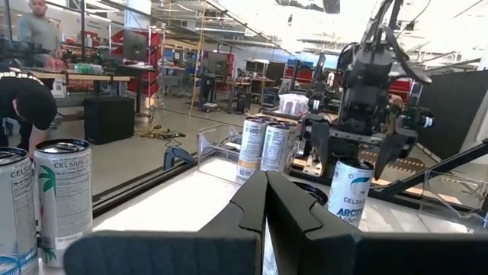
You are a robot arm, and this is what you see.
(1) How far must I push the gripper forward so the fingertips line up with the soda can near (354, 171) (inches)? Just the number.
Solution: 9.1
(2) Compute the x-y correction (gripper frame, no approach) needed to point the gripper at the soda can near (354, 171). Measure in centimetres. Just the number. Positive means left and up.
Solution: -15.1, -11.4
